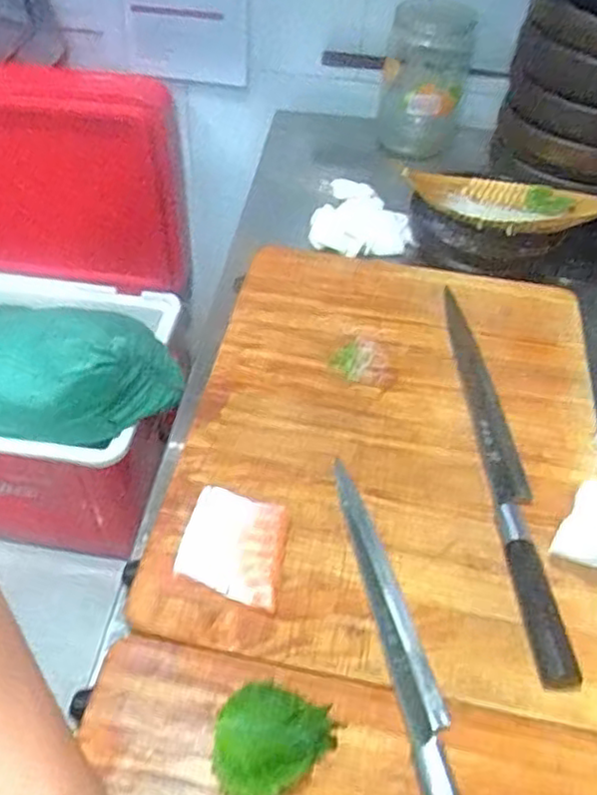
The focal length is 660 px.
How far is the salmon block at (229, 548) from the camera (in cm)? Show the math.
Opposite edges: (182, 532), (281, 563)
Real size ≈ 8.2 cm
Apparent size = √((281 − 182)² + (563 − 532)²) = 104 px
Depth = focal length × real size / apparent size = 660 × 8.2 / 104 = 52.0 cm
